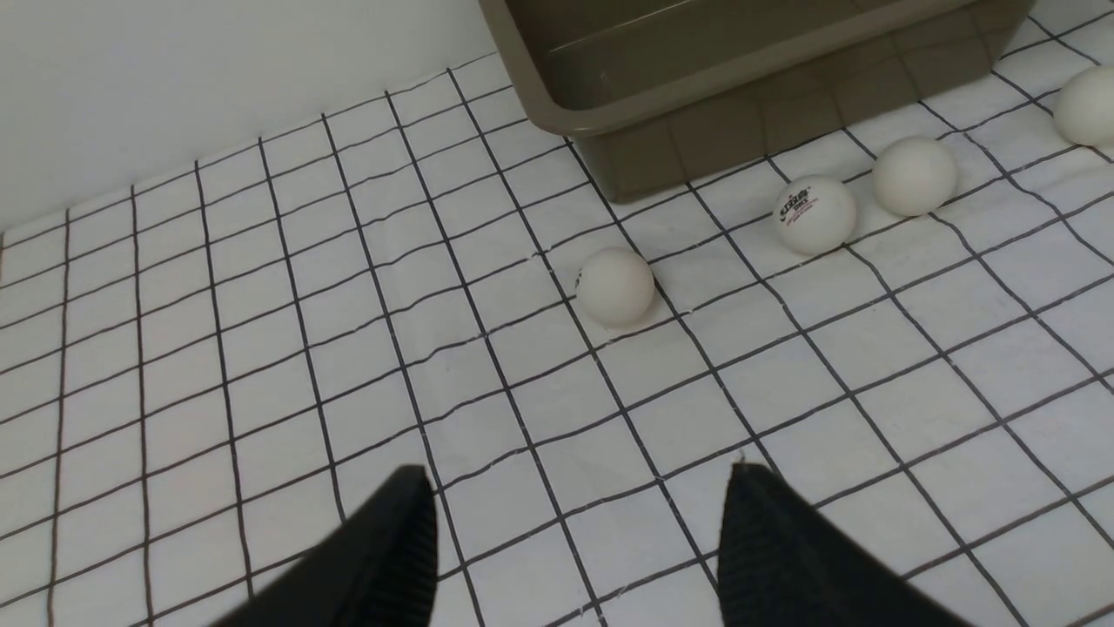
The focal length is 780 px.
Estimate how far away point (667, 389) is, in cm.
38.1
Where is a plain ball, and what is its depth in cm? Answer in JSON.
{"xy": [616, 275], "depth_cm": 38.6}
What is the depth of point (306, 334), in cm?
44.3
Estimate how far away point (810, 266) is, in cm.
40.8
